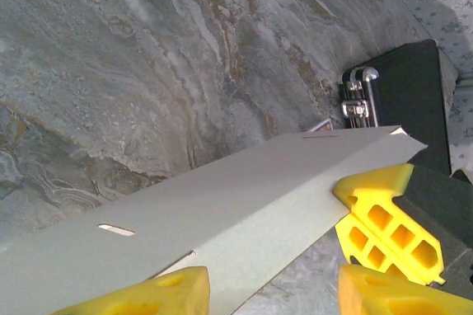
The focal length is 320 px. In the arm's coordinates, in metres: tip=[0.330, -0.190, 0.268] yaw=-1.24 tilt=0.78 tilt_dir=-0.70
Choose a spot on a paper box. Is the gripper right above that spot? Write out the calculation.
Paper box: at (247, 202)
Where the gripper would land: (203, 247)
Offset right in the picture ≈ 0.033 m
Offset up in the picture ≈ 0.010 m
Picture right, in the arm's axes = (cos(yaw), sin(yaw)) = (cos(-1.24), sin(-1.24)) = (0.325, -0.946)
Picture up, in the arm's axes = (-sin(yaw), cos(yaw)) = (0.946, 0.325)
Move = offset right · picture right + offset up · picture up = 0.033 · (0.325, -0.946) + 0.010 · (0.946, 0.325) = (0.020, -0.028) m
New position = tip + move = (0.330, -0.190) + (0.020, -0.028) = (0.350, -0.218) m
Distance to move = √(0.020² + (-0.028)²) = 0.034 m
Lined up (within 0.02 m)? 0.034 ≥ 0.02, so no
